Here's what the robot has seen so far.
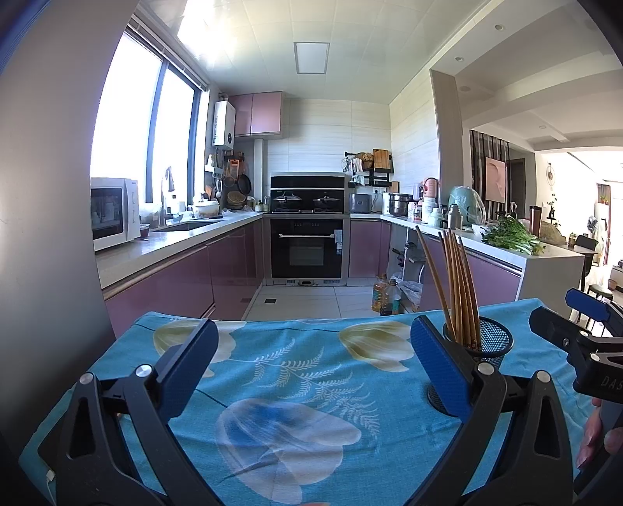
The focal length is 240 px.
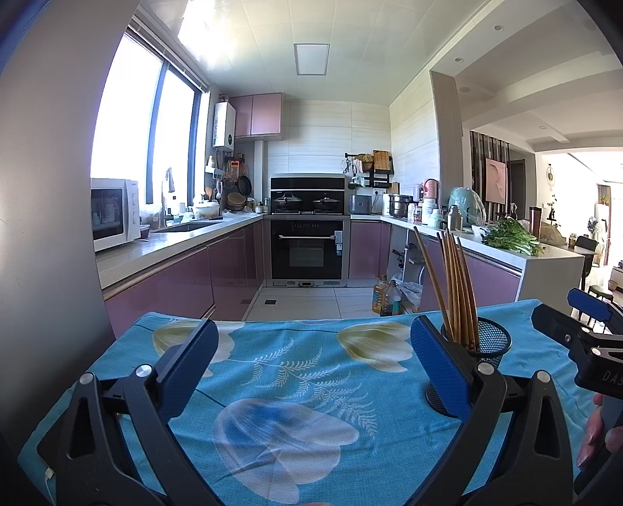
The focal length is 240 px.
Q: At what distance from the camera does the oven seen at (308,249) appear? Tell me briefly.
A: Maybe 2.52 m.
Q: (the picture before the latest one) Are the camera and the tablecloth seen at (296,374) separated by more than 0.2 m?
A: yes
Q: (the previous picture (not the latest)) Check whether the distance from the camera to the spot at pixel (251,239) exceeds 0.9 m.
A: yes
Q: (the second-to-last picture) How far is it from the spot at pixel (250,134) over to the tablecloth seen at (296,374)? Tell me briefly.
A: ~2.80 m
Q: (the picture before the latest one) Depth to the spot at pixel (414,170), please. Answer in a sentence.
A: It's roughly 2.24 m from the lens.
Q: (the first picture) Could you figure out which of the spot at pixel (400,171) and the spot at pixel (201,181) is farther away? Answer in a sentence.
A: It would be the spot at pixel (400,171).
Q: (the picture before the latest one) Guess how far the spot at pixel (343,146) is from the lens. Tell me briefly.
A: 2.82 m or so.
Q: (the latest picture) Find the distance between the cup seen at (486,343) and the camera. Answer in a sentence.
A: It's about 0.22 m away.
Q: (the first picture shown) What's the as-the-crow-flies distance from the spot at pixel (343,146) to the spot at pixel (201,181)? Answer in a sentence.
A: My estimate is 1.76 m.
